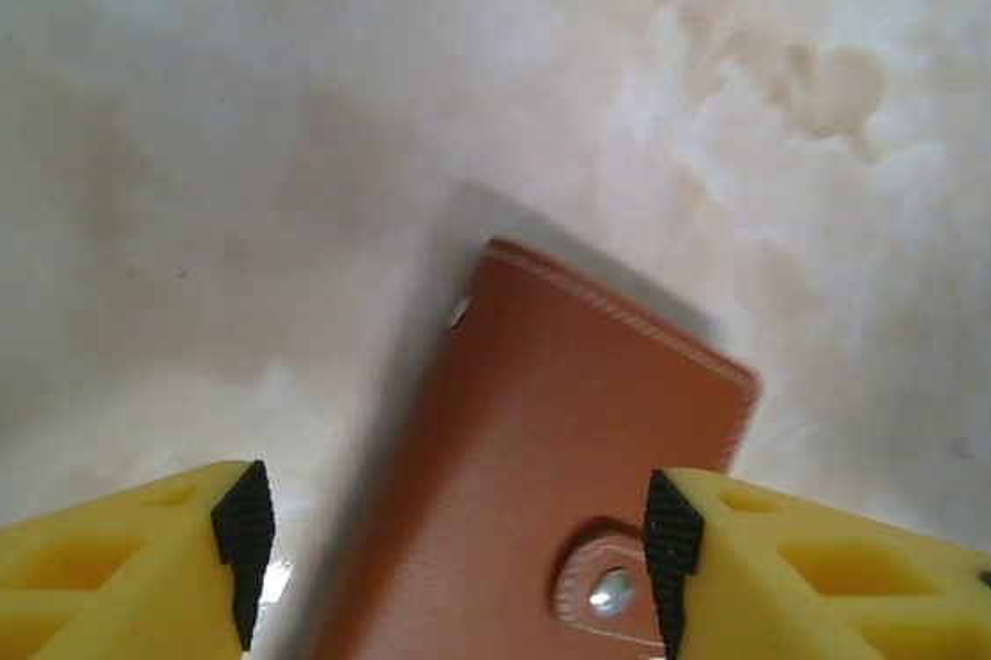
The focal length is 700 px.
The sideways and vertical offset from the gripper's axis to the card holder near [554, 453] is 1.8 cm right and 2.1 cm down.
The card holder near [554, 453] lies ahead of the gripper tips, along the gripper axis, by 3.1 cm.
